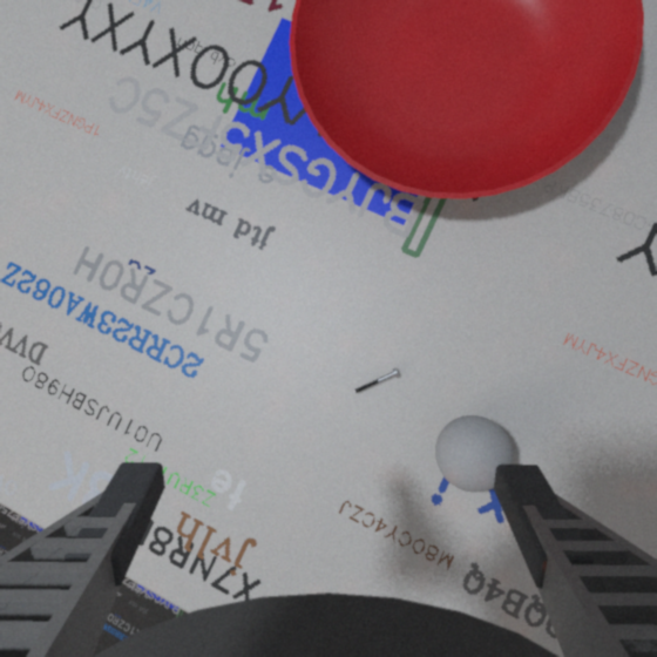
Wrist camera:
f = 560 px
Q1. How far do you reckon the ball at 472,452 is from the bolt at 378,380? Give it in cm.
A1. About 6.9 centimeters.

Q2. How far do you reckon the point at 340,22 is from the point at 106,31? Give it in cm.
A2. About 15.8 centimeters.

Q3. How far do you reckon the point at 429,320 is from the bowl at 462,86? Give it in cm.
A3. About 13.9 centimeters.

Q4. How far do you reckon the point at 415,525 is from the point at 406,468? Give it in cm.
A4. About 3.2 centimeters.

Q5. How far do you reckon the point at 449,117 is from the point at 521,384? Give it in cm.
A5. About 16.0 centimeters.

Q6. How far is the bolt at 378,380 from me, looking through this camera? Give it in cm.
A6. About 32.1 centimeters.

